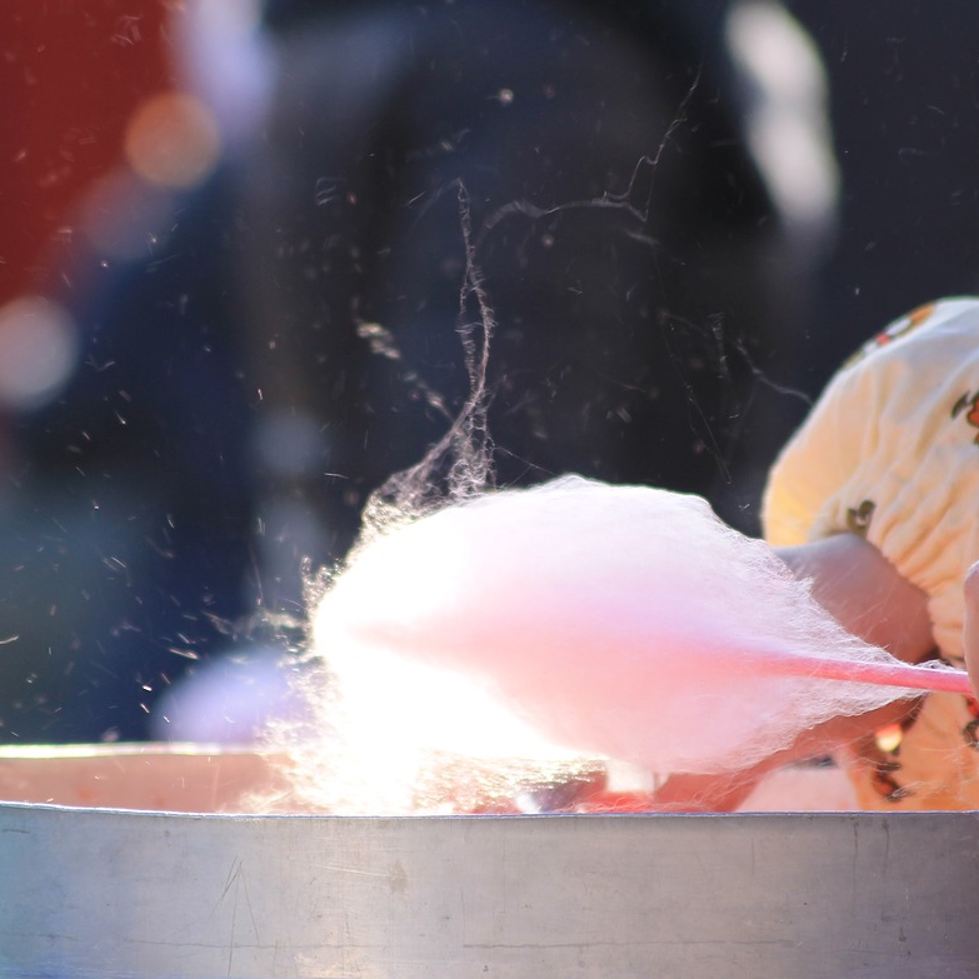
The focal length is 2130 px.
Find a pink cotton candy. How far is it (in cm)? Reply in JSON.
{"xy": [585, 632], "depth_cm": 62.2}
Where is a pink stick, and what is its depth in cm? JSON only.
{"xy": [939, 683], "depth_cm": 61.8}
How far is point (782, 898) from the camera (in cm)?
53.0
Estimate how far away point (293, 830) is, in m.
0.531
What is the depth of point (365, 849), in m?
0.529
